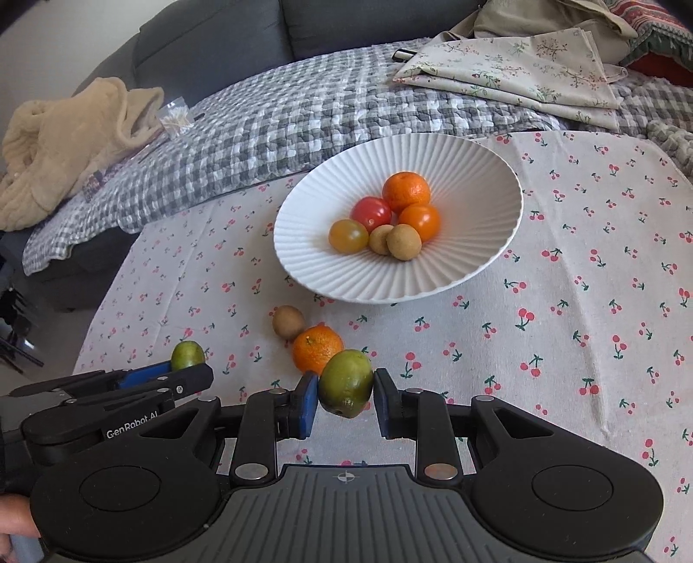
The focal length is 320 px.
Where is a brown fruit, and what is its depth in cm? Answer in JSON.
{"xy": [403, 239], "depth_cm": 23.7}
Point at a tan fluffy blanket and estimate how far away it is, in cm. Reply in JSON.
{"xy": [124, 126], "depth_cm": 71.8}
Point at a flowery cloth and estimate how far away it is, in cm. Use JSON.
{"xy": [576, 327], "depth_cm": 18.7}
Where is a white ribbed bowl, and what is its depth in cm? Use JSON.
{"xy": [475, 188], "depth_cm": 25.8}
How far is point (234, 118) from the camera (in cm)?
45.9
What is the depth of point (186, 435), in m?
0.067
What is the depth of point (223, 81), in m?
0.749
